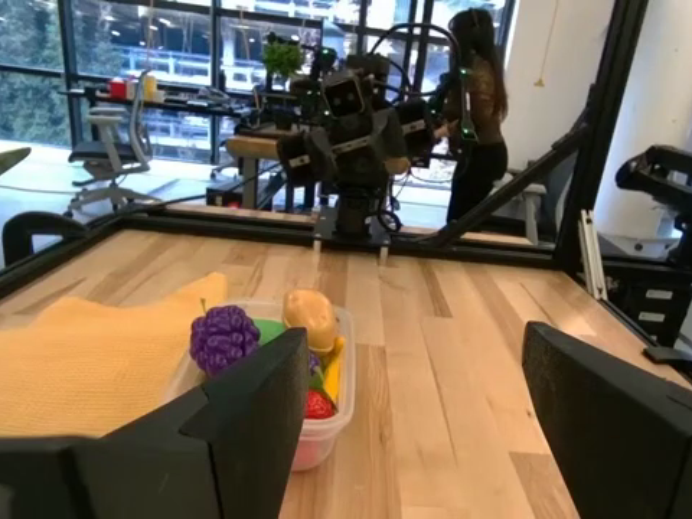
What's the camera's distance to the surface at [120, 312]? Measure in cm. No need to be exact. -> Around 46 cm.
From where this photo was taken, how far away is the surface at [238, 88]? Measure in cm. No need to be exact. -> The surface at [238, 88] sits about 422 cm away.
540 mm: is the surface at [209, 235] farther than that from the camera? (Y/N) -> Y
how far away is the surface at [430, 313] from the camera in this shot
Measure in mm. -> The camera is 571 mm from the surface at [430, 313].
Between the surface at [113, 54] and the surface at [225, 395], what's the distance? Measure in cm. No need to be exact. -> My estimate is 498 cm.
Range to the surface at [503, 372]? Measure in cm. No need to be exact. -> Around 45 cm.
